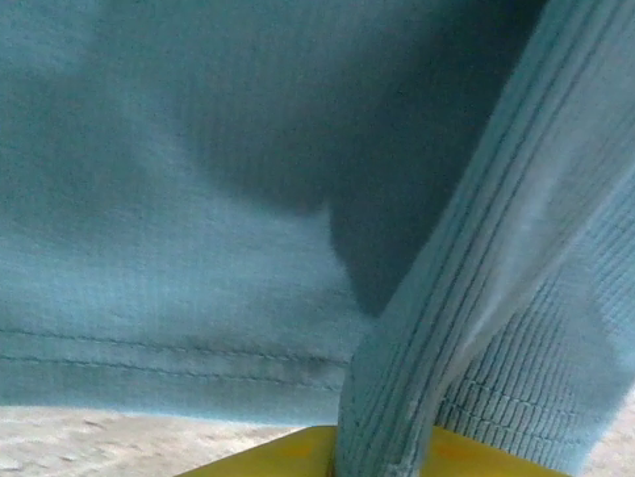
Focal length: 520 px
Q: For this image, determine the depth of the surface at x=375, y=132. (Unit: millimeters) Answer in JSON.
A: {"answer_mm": 84}
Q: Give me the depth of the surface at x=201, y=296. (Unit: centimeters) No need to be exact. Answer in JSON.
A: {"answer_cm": 10}
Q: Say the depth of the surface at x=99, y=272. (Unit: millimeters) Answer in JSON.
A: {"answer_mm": 93}
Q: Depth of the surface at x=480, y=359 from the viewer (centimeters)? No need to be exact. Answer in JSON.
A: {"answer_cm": 10}
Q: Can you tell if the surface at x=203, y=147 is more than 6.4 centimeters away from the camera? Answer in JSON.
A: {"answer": true}
